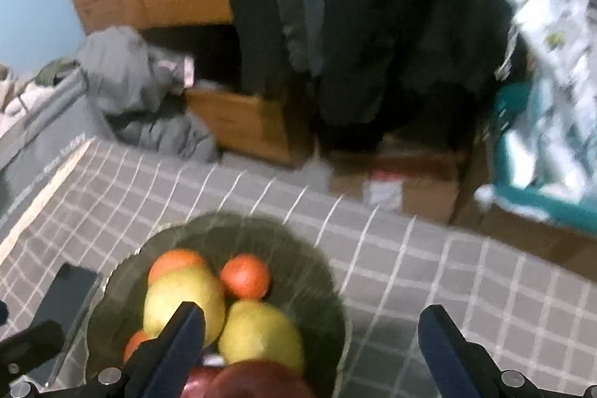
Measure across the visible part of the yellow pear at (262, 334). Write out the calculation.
True size: about 5.9 cm
Edge pixels: (223, 330), (301, 339)
Apparent size = sqrt((301 - 223)^2 + (339 - 330)^2) = 79 px
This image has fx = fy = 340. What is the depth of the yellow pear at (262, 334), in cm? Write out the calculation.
Depth = focal length * true size / apparent size = 340 * 5.9 / 79 = 25.4 cm
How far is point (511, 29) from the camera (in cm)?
32.5
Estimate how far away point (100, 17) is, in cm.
75.9
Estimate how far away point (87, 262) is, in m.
0.371
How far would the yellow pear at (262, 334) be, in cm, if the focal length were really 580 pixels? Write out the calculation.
Depth = focal length * true size / apparent size = 580 * 5.9 / 79 = 43.3 cm
